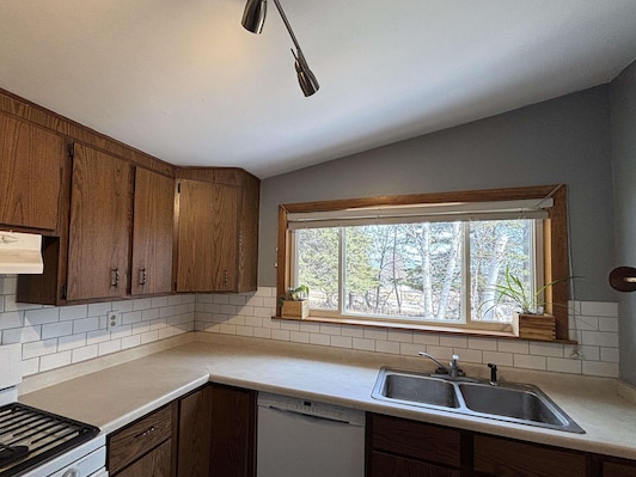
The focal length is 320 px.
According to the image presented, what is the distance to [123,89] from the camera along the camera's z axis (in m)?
1.32

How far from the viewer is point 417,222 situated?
2.23 metres

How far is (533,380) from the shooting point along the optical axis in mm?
1894

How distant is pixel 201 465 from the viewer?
1723 mm

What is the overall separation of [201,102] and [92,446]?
1.49m

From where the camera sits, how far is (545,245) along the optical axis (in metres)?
2.05

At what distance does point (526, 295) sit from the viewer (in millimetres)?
2061

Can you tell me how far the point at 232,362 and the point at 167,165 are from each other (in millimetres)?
1359

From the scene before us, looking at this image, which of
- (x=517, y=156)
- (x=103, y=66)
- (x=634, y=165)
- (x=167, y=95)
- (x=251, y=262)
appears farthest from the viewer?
(x=251, y=262)

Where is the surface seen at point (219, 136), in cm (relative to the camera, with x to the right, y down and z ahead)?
(-57, -57, 184)

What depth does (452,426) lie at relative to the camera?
55.6 inches

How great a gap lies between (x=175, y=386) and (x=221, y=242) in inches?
38.6

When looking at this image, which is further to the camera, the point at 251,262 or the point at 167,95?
the point at 251,262

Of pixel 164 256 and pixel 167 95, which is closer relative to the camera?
pixel 167 95

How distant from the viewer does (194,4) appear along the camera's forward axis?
1.00 m

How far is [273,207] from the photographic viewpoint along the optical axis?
2561 mm

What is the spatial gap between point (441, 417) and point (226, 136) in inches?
70.1

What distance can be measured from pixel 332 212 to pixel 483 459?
5.37ft

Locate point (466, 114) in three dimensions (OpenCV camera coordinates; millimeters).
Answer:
(879, -736, 2064)

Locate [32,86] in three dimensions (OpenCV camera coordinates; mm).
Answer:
(-1107, -586, 1209)

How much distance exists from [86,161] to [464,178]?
2.14 m

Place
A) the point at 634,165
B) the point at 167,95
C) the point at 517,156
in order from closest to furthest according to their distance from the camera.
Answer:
the point at 167,95, the point at 634,165, the point at 517,156
